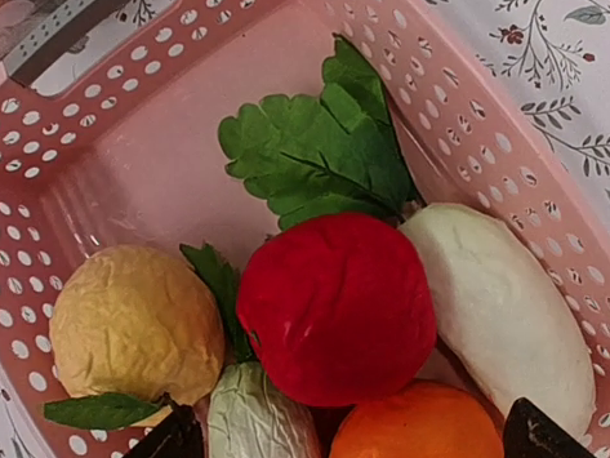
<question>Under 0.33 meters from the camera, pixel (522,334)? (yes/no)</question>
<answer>yes</answer>
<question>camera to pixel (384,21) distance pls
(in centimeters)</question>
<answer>15.8</answer>
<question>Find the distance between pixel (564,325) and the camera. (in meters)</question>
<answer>0.148</answer>
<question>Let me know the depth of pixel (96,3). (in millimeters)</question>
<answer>148</answer>
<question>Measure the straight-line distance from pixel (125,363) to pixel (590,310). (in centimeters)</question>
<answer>17.7</answer>
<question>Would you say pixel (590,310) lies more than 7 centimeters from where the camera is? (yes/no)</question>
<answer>yes</answer>
